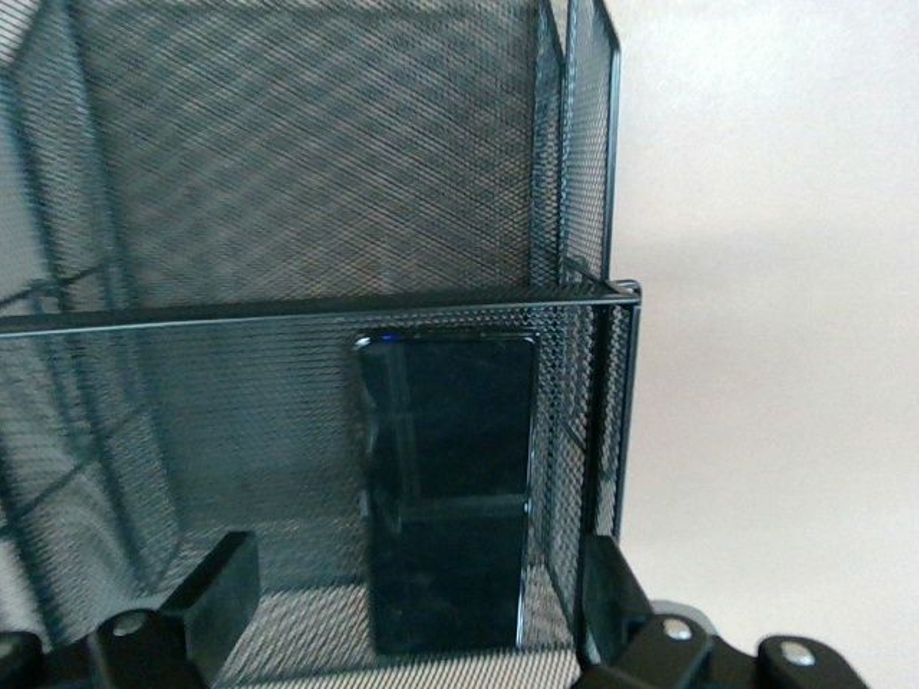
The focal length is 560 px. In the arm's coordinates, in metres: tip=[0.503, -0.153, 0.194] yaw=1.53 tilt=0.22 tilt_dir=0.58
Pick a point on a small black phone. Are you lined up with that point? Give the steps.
Small black phone: pixel (448, 398)
Going straight down, the gripper lands at: (413, 448)
Error right in the picture ≈ 0.015 m
Error up in the picture ≈ 0.023 m
Picture right, in the arm's axes = (cos(yaw), sin(yaw)) = (cos(1.53), sin(1.53)) = (0.041, 0.999)
Picture up, in the arm's axes = (-sin(yaw), cos(yaw)) = (-0.999, 0.041)
Move = error right × picture right + error up × picture up = 0.015 × (0.041, 0.999) + 0.023 × (-0.999, 0.041) = (-0.022, 0.016) m
New position = tip + move = (0.503, -0.153) + (-0.022, 0.016) = (0.481, -0.137) m
Length of the move = √((-0.022)² + 0.016²) = 0.027 m
Lined up (within 0.02 m)? 0.027 ≥ 0.02, so no
